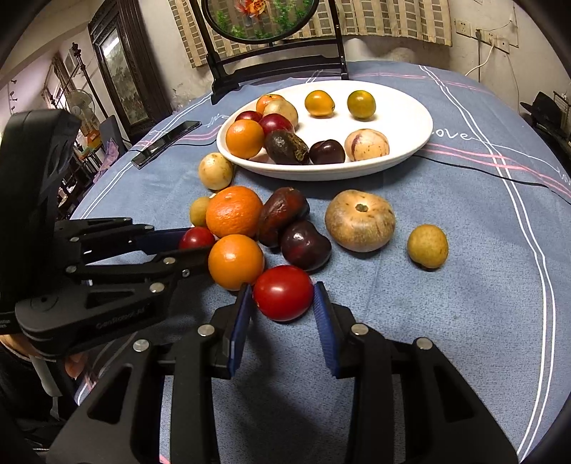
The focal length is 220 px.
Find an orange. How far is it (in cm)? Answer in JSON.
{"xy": [236, 261], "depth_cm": 12.2}
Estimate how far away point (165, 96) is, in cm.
124.1
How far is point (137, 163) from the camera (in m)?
0.337
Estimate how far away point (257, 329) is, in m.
0.120
